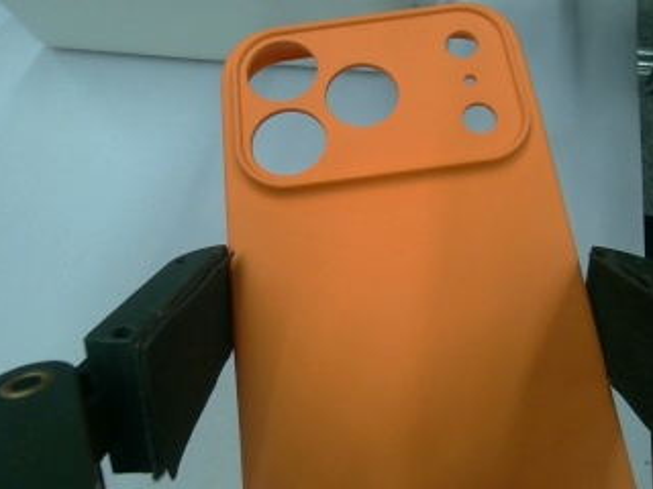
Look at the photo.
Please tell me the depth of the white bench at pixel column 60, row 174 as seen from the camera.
Roughly 0.280 m from the viewpoint.

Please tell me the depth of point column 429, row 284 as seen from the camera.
Roughly 0.084 m from the viewpoint.

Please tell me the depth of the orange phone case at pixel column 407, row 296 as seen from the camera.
Roughly 0.084 m from the viewpoint.

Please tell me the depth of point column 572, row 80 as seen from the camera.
Roughly 0.251 m from the viewpoint.

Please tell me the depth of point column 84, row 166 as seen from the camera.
Roughly 0.280 m from the viewpoint.

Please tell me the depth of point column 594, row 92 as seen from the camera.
Roughly 0.244 m from the viewpoint.

